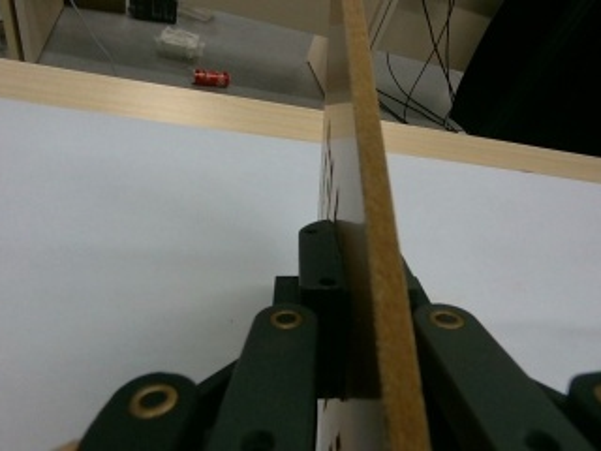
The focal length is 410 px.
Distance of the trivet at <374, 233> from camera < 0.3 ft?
Yep.
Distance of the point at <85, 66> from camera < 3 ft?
Nope.
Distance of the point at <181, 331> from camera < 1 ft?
Yep.
